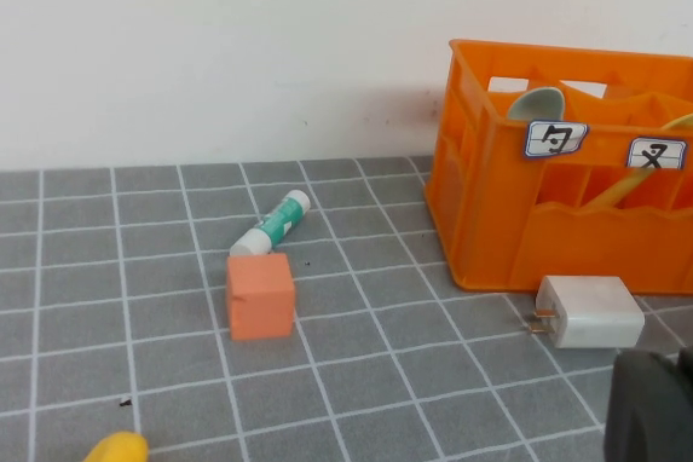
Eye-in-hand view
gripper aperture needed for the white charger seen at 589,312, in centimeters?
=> 6.7
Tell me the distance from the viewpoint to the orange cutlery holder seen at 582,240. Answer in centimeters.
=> 49.5
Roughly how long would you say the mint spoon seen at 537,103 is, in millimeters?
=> 32
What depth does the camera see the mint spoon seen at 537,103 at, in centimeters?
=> 44.8
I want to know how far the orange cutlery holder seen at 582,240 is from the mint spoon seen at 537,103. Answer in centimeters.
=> 10.5
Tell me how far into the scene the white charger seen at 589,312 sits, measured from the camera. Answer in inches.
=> 18.2
